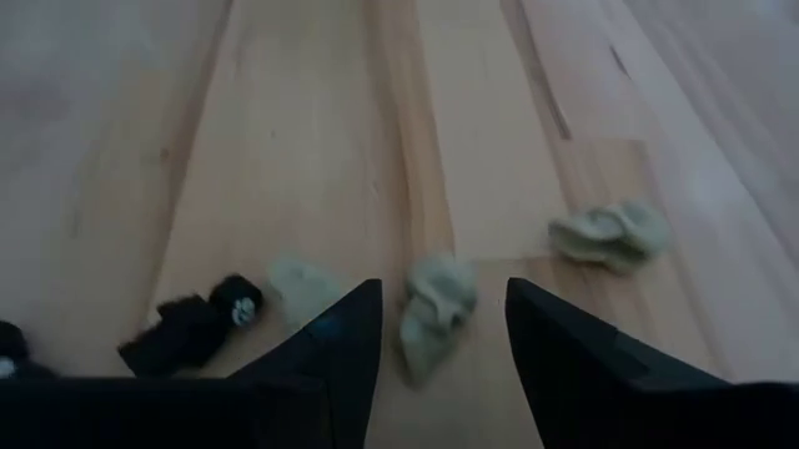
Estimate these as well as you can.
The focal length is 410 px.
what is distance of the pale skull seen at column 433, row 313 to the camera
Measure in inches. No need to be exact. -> 4 in from the camera.
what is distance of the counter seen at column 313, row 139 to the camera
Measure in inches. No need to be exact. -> 6 in from the camera.
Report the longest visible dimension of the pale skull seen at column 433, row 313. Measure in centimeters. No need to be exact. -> Roughly 3 cm.
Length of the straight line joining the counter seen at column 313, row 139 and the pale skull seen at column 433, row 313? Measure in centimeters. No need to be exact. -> I'd say 9 cm.
